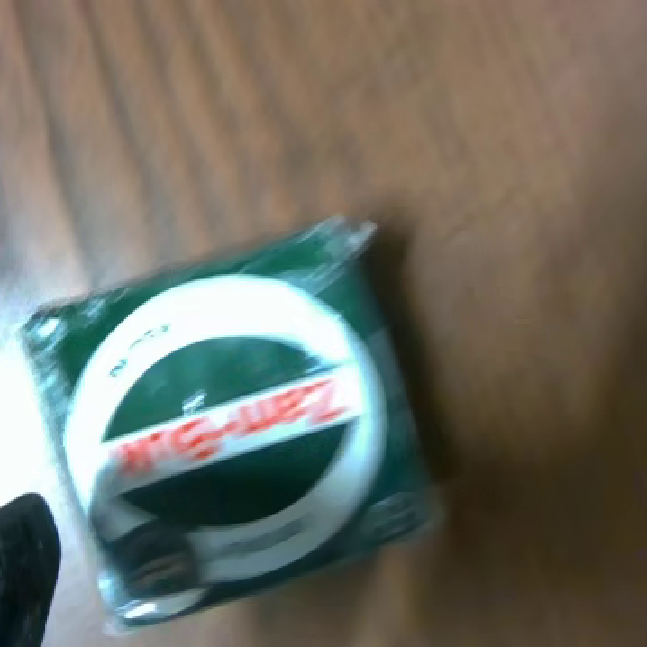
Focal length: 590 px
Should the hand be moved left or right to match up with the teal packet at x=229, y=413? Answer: left
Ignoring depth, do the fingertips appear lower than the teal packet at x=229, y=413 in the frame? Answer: yes
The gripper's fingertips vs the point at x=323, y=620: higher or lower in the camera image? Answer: higher
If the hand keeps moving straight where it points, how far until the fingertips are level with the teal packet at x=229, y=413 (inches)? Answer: 0.8 in
